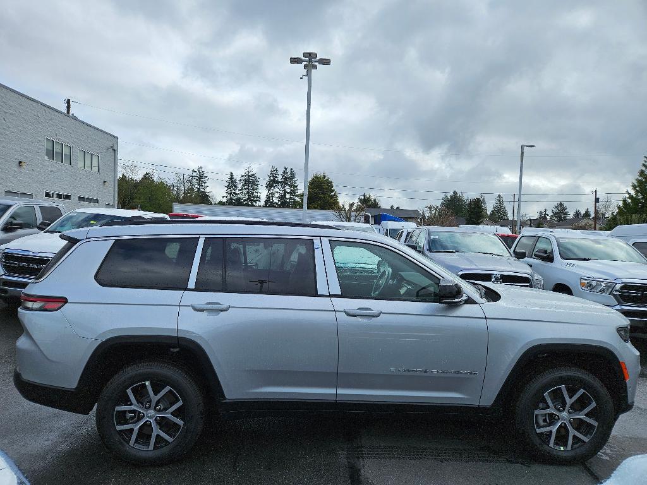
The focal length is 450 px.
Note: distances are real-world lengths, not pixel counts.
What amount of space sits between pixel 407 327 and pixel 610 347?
5.11ft

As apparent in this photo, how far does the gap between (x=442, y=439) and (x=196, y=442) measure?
204 cm

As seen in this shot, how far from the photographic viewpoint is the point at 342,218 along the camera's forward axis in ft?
126

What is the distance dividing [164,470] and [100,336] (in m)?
1.09

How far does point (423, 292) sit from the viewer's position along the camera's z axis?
11.5ft

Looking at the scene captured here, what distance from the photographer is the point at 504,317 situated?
344cm

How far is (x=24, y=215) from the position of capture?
10.5 m

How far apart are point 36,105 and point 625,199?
4879 centimetres

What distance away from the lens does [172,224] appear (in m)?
3.69

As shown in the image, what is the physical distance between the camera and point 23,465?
11.0ft

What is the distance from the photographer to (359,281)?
3570mm

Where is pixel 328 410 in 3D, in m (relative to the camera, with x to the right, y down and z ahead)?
(0.04, 1.26, 3.40)

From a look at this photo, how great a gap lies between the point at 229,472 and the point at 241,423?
907 millimetres

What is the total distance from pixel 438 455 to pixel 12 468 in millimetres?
3164

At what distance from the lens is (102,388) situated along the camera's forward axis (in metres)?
3.42

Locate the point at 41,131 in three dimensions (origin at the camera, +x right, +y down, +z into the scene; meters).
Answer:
(-15.90, -6.29, 25.61)

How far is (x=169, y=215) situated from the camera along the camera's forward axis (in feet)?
45.7

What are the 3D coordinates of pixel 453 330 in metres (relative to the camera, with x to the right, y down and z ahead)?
(0.97, 0.65, 3.37)
